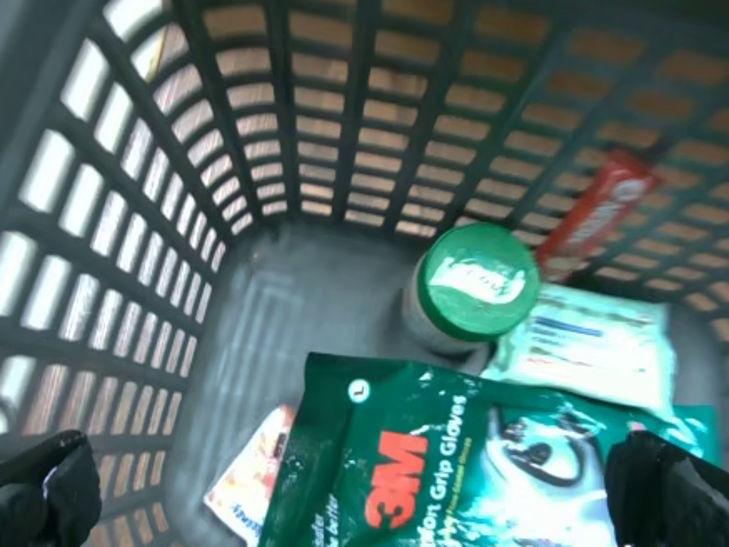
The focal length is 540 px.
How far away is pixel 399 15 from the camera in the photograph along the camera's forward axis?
0.207 m

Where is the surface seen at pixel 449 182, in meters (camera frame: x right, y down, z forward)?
(0.049, -0.052, 0.311)

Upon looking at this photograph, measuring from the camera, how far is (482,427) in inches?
13.30

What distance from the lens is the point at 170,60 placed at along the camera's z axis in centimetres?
22.2

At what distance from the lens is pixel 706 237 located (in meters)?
0.308

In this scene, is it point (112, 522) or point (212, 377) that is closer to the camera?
point (112, 522)

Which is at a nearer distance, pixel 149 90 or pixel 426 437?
pixel 149 90

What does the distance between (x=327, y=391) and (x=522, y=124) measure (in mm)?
174

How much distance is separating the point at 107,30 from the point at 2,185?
6.8cm

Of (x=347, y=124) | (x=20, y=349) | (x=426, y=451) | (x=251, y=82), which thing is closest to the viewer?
(x=20, y=349)

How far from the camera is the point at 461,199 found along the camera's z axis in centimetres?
32.5

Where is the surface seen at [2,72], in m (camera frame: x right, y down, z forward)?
(-0.103, -0.057, 0.151)

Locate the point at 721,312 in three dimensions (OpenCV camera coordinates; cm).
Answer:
(24.1, 2.6, 36.4)

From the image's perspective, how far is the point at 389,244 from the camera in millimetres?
390

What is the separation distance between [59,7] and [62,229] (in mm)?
72

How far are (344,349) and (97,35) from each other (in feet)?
0.791

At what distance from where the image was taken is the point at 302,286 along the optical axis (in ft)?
1.244

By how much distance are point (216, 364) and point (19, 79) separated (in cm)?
23.2

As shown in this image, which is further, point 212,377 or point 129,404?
point 212,377

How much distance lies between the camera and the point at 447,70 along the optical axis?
229 mm

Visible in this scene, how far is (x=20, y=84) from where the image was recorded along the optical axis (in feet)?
0.517

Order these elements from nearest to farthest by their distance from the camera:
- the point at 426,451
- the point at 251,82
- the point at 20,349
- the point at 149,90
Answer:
the point at 20,349 < the point at 149,90 < the point at 251,82 < the point at 426,451

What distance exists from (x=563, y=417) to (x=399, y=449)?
0.109 meters
